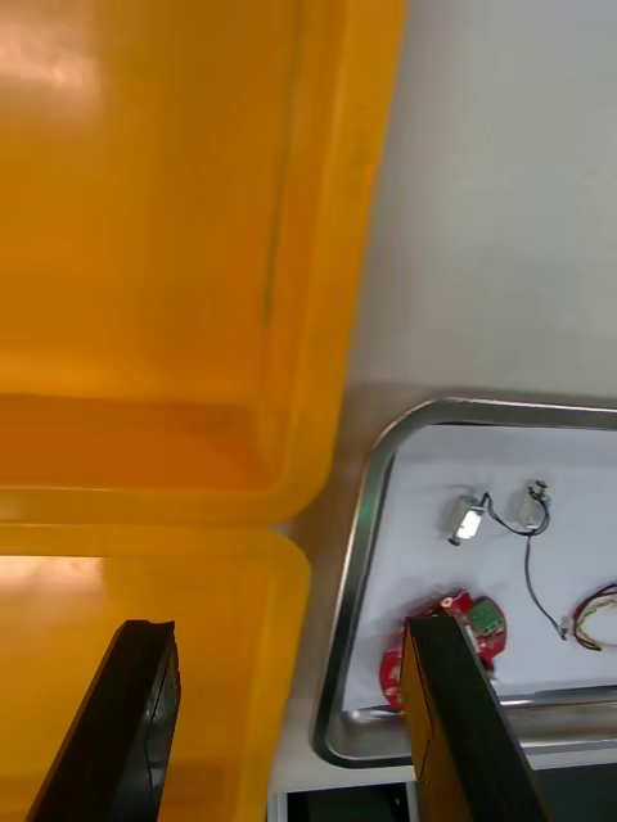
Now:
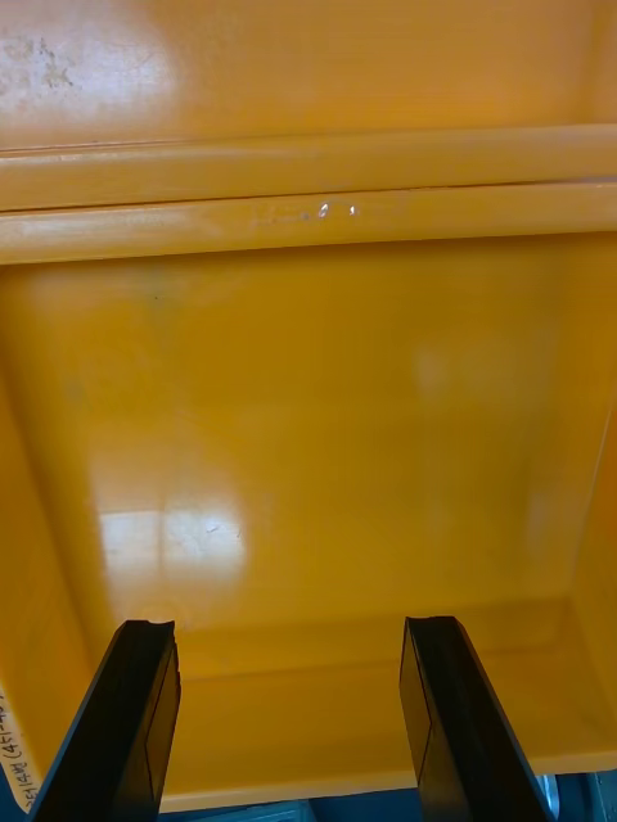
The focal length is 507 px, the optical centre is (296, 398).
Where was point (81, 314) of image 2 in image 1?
out of view
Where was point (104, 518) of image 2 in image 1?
out of view
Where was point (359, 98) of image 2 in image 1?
out of view
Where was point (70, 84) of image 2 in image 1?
out of view
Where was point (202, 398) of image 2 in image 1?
out of view
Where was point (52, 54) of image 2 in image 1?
out of view
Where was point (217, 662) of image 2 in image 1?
out of view
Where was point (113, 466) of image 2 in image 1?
out of view
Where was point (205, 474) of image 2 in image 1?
out of view
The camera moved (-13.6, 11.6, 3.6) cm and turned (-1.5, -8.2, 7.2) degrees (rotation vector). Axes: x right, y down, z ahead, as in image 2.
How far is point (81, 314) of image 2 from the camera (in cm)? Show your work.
Same point in image 1: out of view, so can't triangulate
Depth by eye ≈ 22.5 cm
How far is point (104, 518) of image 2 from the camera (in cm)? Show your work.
Same point in image 1: out of view, so can't triangulate
Depth by eye ≈ 26.8 cm
